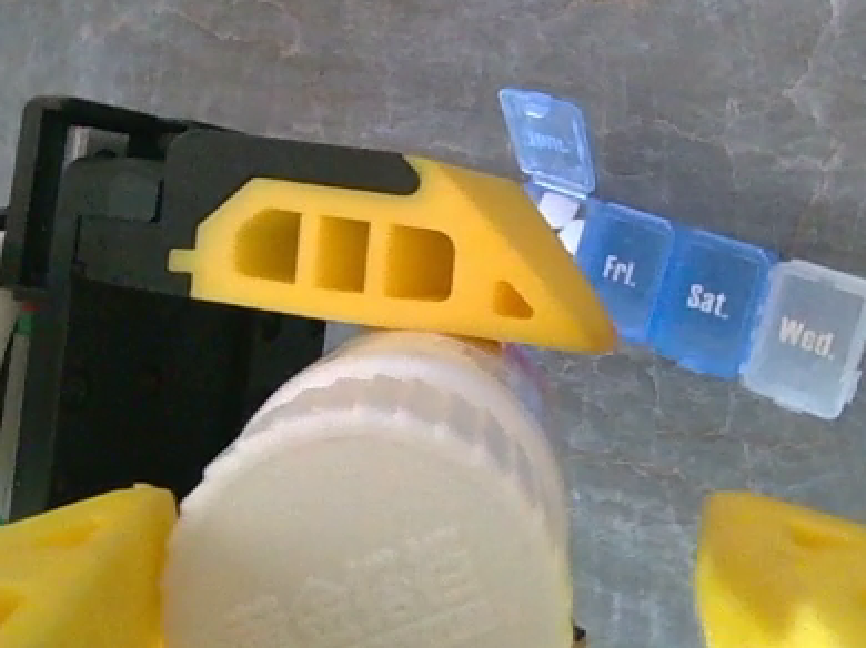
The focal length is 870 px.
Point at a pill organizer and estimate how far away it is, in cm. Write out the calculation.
Location: (733, 311)
Opposite edges: (529, 179), (858, 377)
Apparent size = √((858 − 529)² + (377 − 179)²) = 384 px
Physical size ≈ 11.5 cm
Distance from the camera = focal length × physical size ÷ apparent size = 870 × 11.5 ÷ 384 = 26.1 cm
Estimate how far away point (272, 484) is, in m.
0.083
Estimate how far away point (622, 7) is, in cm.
29.4
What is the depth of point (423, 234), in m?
0.130
